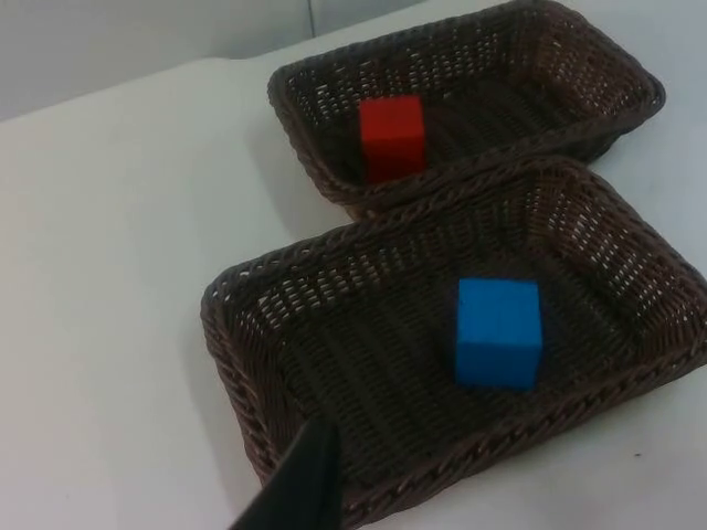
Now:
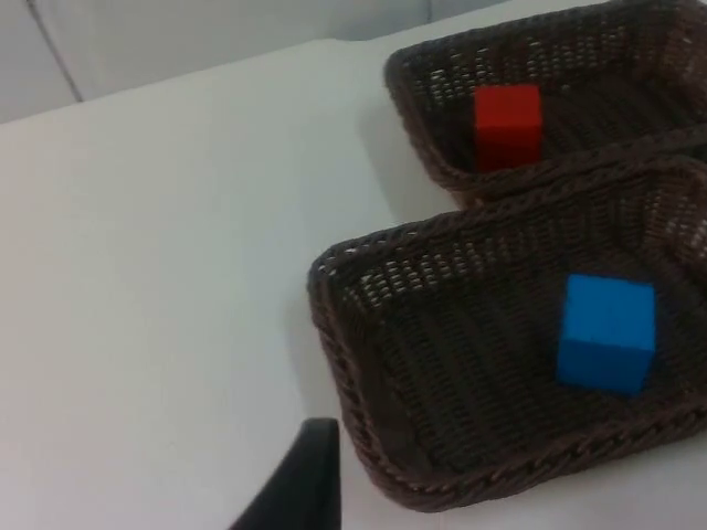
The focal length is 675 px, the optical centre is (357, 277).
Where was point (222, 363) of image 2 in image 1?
[119, 402]
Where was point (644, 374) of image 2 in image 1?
[536, 370]
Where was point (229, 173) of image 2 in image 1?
[115, 202]
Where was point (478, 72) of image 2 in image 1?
[363, 85]
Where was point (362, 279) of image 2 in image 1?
[259, 302]
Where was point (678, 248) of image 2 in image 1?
[560, 244]
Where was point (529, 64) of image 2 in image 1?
[411, 75]
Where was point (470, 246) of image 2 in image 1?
[364, 259]
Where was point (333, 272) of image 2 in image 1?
[227, 297]
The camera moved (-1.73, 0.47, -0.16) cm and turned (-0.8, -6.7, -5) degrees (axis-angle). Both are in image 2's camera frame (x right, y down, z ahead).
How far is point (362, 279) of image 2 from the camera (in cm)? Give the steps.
Same point in image 1: (259, 302)
Lens distortion: small
Without the rotation = (259, 302) rotated by (0.8, 6.7, 5) degrees = (337, 287)
Parallax in x = 337 - 362 = -25 px
Pixels from centre = 337 - 357 = -20 px
Depth = (focal length * move right - pixels from centre * move ahead) / parallax = (675 * (-1.73) - (-20) * (-0.16)) / (-25) = (-1167.75 - 3.2) / (-25) = -1170.95 / (-25) = 46.8 cm
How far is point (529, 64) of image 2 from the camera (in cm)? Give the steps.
Same point in image 1: (411, 75)
Lens distortion: small
Without the rotation = (411, 75) rotated by (0.8, 6.7, 5) degrees = (510, 70)
Parallax in x = 510 - 529 = -19 px
Pixels from centre = 510 - 357 = 153 px
Depth = (focal length * move right - pixels from centre * move ahead) / parallax = (675 * (-1.73) - 153 * (-0.16)) / (-19) = (-1167.75 - (-24.48)) / (-19) = -1143.27 / (-19) = 60.2 cm
